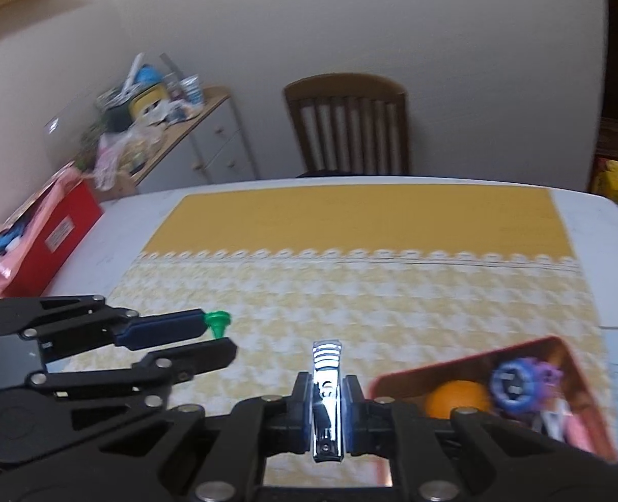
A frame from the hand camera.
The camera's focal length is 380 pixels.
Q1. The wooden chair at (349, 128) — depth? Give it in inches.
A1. ~48.0 inches

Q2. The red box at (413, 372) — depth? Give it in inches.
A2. ~11.3 inches

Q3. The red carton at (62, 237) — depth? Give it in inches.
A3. ~27.6 inches

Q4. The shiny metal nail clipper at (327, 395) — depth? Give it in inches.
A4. ~4.6 inches

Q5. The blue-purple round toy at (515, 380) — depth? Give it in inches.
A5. ~10.3 inches

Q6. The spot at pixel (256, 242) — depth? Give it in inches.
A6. ~22.3 inches

